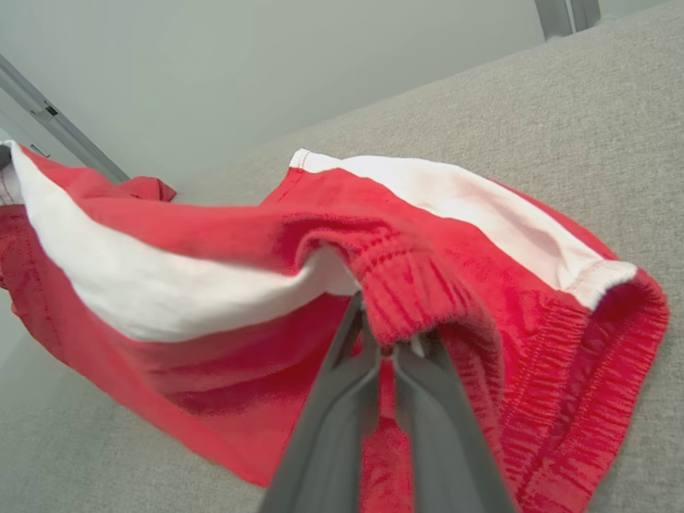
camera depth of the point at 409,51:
69 cm
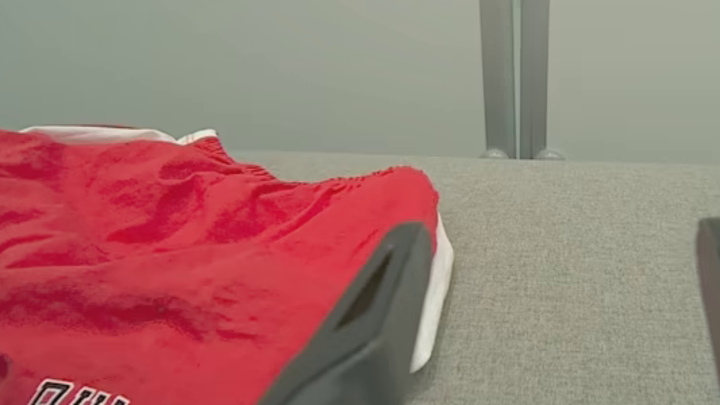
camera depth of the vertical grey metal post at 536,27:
71 cm
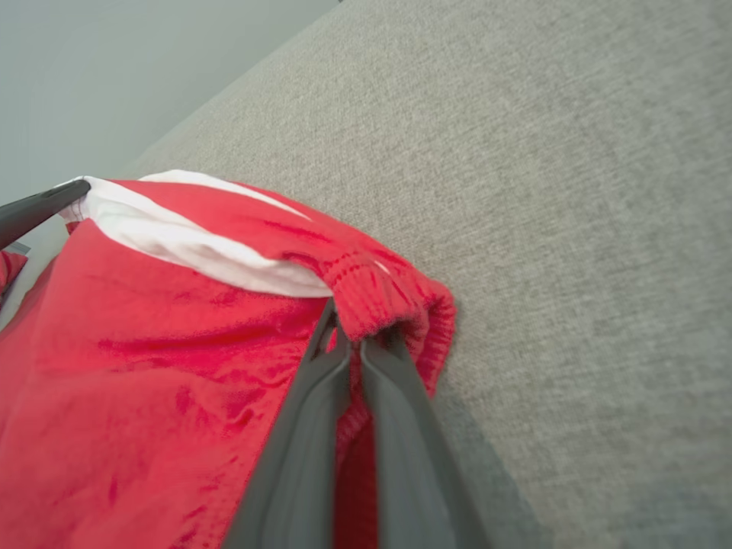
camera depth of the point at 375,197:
13 cm
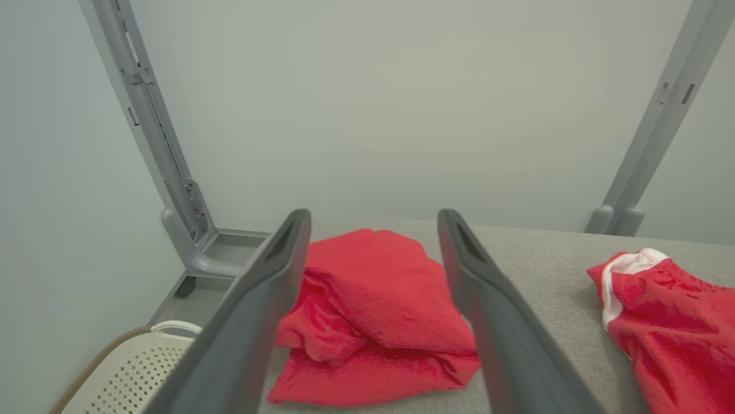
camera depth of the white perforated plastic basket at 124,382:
53 cm
